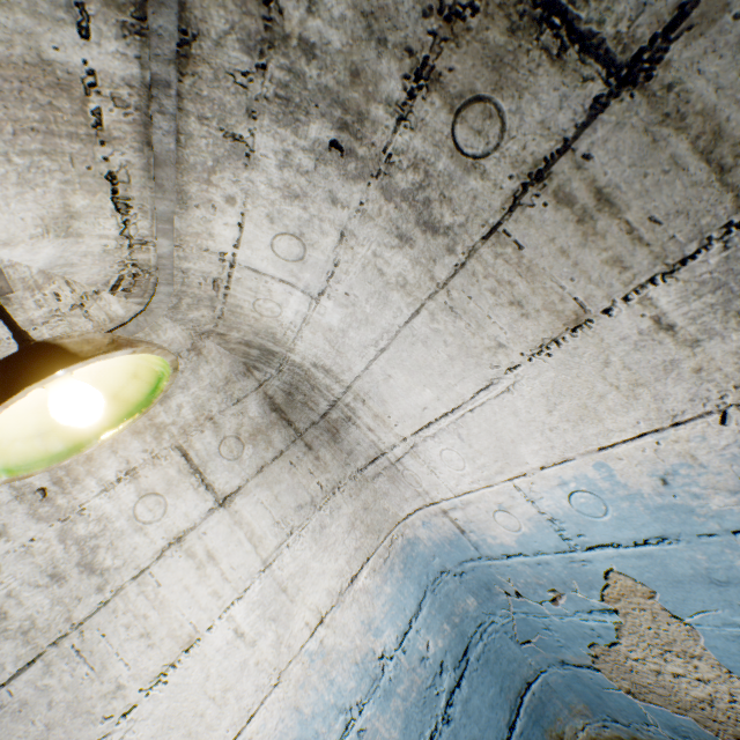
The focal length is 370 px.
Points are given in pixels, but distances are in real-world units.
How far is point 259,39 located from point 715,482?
1.47 meters

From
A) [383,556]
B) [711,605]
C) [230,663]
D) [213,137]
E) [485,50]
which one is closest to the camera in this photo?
[485,50]

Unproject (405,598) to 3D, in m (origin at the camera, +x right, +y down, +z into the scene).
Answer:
(0.17, 1.10, 1.77)

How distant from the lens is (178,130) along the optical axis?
895mm

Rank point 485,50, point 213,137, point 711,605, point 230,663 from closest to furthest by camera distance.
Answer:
point 485,50 → point 213,137 → point 711,605 → point 230,663

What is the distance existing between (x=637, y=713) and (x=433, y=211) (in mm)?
2233

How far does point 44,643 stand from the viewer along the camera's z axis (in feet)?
3.96

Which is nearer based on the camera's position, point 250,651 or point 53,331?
point 53,331

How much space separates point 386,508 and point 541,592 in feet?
2.50

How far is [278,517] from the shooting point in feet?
5.58

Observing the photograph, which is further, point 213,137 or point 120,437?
point 120,437

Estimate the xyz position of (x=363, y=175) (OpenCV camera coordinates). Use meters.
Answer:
(-0.02, -0.52, 0.98)

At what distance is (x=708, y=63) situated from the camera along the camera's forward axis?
0.60 meters

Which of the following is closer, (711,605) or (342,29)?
(342,29)

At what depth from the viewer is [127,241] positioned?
3.68ft

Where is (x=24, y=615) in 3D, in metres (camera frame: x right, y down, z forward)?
(-1.12, 0.80, 1.20)

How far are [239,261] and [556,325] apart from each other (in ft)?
3.38

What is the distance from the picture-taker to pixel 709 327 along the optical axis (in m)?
0.78

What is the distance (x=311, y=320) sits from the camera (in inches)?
58.2

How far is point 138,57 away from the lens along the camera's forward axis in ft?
2.48

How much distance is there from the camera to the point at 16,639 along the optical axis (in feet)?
3.86

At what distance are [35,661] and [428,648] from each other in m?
1.48

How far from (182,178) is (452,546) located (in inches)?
73.2
